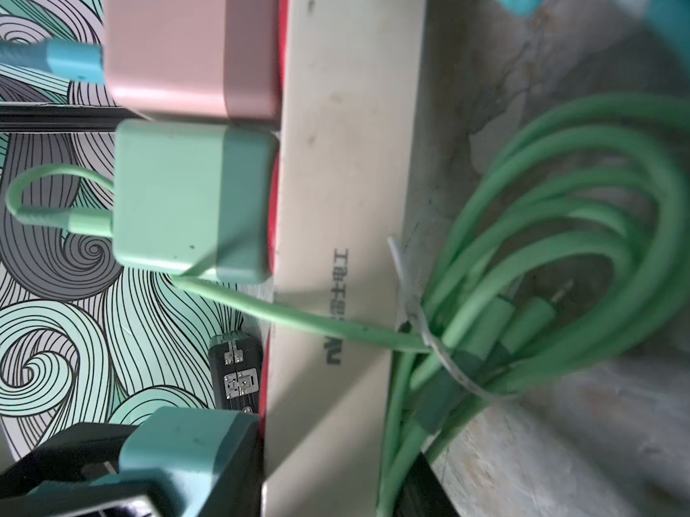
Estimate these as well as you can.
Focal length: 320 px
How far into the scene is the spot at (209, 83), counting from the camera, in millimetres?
I'd estimate 73 millimetres.

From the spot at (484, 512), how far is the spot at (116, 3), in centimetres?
17.1 centimetres or so.

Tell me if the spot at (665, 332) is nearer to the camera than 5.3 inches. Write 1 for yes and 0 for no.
1

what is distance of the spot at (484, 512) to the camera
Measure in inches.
Roughly 4.3 inches from the viewpoint.

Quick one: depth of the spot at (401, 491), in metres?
Its depth is about 0.075 metres.

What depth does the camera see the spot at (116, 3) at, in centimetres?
About 7.1 centimetres from the camera.

